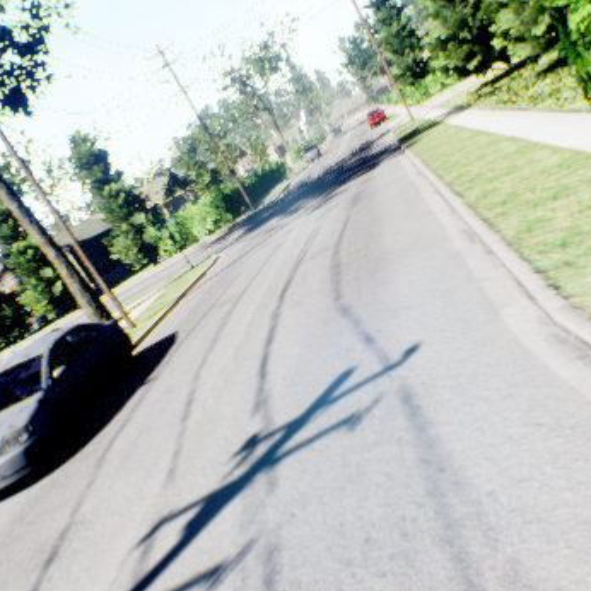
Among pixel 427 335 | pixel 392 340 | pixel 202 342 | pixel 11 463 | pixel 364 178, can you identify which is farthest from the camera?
pixel 364 178

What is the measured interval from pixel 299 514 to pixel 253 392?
9.75 feet

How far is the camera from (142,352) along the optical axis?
1370 centimetres

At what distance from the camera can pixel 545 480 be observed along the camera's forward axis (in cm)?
325

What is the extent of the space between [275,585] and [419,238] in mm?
6890

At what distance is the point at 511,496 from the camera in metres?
3.29

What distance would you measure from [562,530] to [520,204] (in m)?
5.87

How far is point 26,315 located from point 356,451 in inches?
1797

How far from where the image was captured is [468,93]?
31.4 meters

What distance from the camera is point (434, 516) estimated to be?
349 cm

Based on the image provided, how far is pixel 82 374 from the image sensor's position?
10412 millimetres

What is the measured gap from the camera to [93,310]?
2142 cm

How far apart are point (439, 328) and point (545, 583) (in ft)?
11.1

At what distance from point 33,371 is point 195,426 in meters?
4.31

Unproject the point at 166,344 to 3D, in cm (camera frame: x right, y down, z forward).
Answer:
(-301, 112, 1303)

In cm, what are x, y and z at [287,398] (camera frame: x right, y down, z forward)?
(-7, 119, 641)

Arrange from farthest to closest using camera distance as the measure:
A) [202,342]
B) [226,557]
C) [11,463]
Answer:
[202,342], [11,463], [226,557]

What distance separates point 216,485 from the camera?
547 centimetres

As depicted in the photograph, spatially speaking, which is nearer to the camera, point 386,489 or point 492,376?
point 386,489

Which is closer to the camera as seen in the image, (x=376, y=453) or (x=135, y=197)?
(x=376, y=453)

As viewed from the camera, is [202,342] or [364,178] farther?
[364,178]

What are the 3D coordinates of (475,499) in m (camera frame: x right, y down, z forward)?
(1.13, 1.26, 3.42)

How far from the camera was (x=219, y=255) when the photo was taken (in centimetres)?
2418
